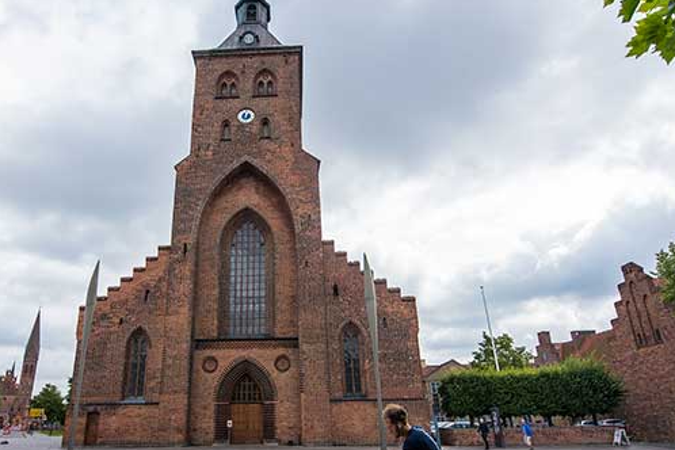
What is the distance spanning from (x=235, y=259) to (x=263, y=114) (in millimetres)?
9986

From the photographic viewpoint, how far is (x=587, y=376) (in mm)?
27957

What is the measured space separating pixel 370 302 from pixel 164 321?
12149 mm

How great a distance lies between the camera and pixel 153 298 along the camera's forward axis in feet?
79.9

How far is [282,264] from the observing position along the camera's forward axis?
26.7 m

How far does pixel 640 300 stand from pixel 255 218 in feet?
76.6

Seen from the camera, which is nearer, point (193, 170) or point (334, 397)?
point (334, 397)

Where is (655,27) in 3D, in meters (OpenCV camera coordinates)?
(2.38, -1.49, 3.96)

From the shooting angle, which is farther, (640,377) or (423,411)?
(640,377)

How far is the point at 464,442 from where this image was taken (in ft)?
84.0

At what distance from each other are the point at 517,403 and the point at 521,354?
17606mm

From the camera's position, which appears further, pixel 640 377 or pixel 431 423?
pixel 640 377

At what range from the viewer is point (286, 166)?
2804cm

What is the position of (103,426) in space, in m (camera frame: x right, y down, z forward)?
(-12.32, 10.51, 20.95)

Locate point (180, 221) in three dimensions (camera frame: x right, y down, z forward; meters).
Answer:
(-9.54, -0.20, 25.67)

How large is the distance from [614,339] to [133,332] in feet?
99.0

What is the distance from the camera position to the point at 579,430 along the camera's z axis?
2559 cm

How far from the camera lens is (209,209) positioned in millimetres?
27246

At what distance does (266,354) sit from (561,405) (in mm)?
17872

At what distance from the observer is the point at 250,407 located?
22961 mm

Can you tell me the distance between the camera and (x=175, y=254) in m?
24.6
